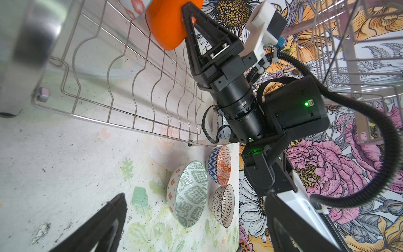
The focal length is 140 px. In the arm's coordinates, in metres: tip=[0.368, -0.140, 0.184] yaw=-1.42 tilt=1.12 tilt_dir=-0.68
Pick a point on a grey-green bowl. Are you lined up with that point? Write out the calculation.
Grey-green bowl: at (189, 194)
Going straight down, the gripper lands at: (84, 177)
Gap right in the image ≈ 0.217 m
Gap up in the image ≈ -0.066 m
Image right, in the arm's axes = (cos(yaw), sin(yaw)) = (cos(-1.42), sin(-1.42)) = (0.150, -0.989)
Image up, in the arm's axes = (-sin(yaw), cos(yaw)) = (0.989, 0.150)
Move = gap right × image right + gap up × image up = 0.217 × (0.150, -0.989) + (-0.066) × (0.989, 0.150) = (-0.033, -0.225) m
New position = tip + move = (0.368, -0.140) + (-0.033, -0.225) = (0.335, -0.365) m
Length of the move = √((-0.033)² + (-0.225)²) = 0.227 m
Lined up (within 0.02 m)? 0.227 ≥ 0.02, so no
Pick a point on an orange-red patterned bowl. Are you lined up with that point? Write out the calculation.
Orange-red patterned bowl: at (222, 166)
Going straight down, the gripper lands at: (84, 177)
Gap right in the image ≈ 0.398 m
Gap up in the image ≈ -0.020 m (as if seen from straight overhead; perspective puts the point's pixel above the landing spot)
Image right, in the arm's axes = (cos(yaw), sin(yaw)) = (cos(-1.42), sin(-1.42)) = (0.150, -0.989)
Image up, in the arm's axes = (-sin(yaw), cos(yaw)) = (0.989, 0.150)
Move = gap right × image right + gap up × image up = 0.398 × (0.150, -0.989) + (-0.020) × (0.989, 0.150) = (0.040, -0.397) m
New position = tip + move = (0.368, -0.140) + (0.040, -0.397) = (0.408, -0.537) m
Length of the move = √(0.040² + (-0.397)²) = 0.399 m
Lined up (within 0.02 m)? 0.399 ≥ 0.02, so no
